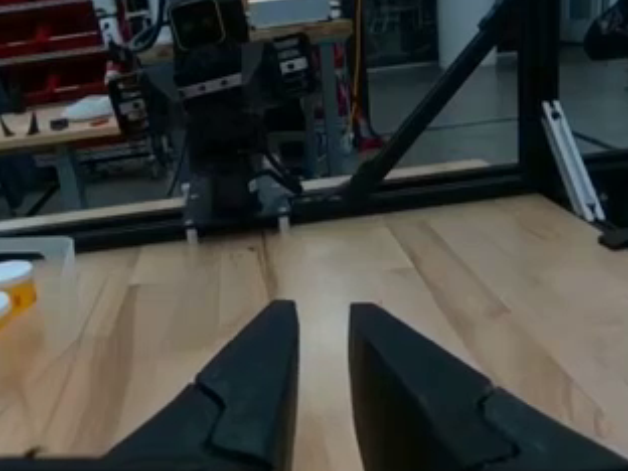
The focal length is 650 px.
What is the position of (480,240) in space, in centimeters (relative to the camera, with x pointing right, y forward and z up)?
(16.9, 68.1, -0.5)

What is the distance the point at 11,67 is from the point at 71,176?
158.3 cm

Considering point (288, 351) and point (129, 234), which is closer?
point (288, 351)

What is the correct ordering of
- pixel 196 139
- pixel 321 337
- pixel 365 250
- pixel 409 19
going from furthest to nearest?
1. pixel 409 19
2. pixel 196 139
3. pixel 365 250
4. pixel 321 337

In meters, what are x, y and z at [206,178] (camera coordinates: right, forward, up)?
(-0.128, 0.761, 0.067)

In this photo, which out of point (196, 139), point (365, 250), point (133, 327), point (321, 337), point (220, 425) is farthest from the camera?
point (196, 139)

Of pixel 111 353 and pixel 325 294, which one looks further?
pixel 325 294

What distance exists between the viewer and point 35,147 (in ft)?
6.943

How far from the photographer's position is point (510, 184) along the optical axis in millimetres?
796

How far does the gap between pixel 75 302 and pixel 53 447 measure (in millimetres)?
169

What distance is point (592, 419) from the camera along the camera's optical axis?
39.4 cm

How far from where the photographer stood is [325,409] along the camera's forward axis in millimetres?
425

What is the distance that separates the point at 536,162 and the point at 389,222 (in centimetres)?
19.2

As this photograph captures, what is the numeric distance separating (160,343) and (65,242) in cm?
13.1

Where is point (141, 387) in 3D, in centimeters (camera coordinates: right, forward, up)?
(-12.5, 46.7, -11.0)

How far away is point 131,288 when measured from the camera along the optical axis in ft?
2.099

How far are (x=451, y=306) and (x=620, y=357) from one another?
13.4 centimetres

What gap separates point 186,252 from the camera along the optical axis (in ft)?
2.364

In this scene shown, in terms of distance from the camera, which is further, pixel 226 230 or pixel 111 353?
pixel 226 230

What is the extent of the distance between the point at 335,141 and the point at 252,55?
8.763ft

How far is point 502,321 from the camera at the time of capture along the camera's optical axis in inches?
20.30

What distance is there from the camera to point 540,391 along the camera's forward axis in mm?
426

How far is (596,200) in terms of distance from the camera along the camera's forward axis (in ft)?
2.322
